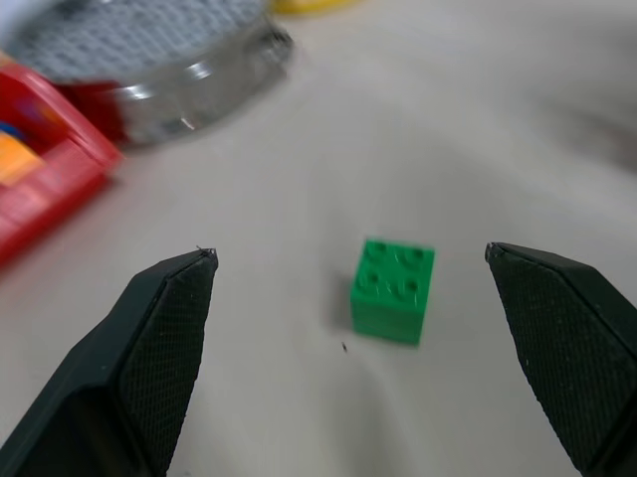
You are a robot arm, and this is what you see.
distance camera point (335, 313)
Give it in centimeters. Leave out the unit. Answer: 19.0
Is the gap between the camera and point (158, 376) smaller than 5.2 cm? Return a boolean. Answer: false
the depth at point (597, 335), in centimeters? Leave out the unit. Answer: 6.3
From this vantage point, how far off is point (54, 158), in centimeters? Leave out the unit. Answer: 23.3
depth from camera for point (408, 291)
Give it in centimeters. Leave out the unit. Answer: 15.3
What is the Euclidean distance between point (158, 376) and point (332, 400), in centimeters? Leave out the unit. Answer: 11.4
